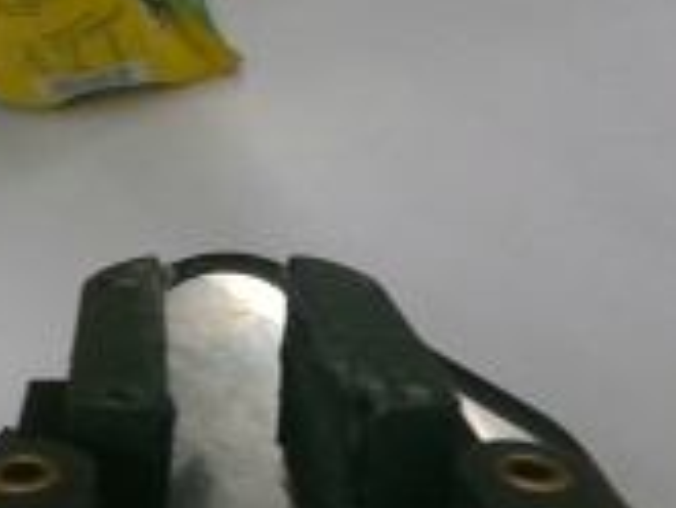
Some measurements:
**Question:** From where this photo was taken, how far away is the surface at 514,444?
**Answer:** around 7.8 centimeters

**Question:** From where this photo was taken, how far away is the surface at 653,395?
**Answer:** around 21.5 centimeters

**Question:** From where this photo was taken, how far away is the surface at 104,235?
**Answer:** around 24.7 centimeters

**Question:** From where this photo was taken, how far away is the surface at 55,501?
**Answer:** around 6.4 centimeters

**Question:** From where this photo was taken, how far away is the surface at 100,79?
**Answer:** around 25.5 centimeters

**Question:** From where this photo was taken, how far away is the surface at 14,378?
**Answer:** around 22.1 centimeters

